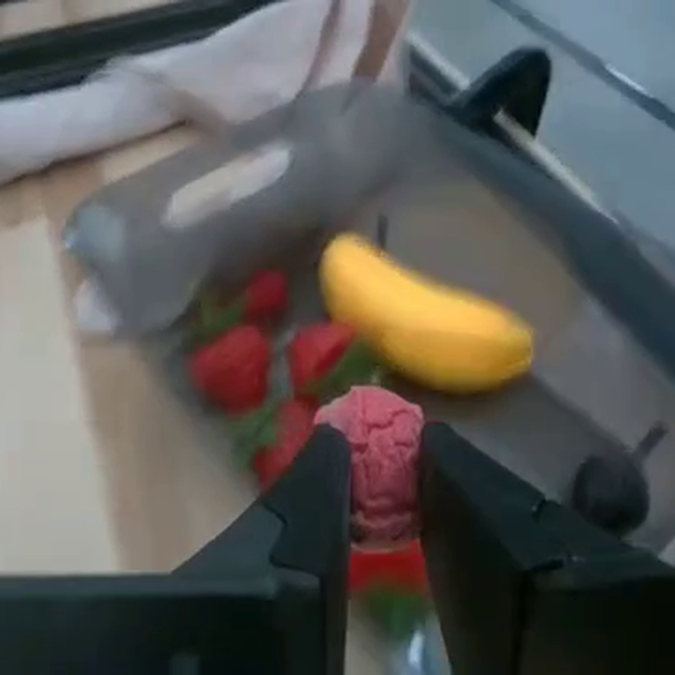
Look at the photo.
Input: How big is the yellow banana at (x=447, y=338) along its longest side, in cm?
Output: approximately 8.9 cm
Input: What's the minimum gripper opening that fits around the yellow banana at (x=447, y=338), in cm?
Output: approximately 3.8 cm
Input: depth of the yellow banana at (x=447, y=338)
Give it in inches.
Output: approximately 9.0 in
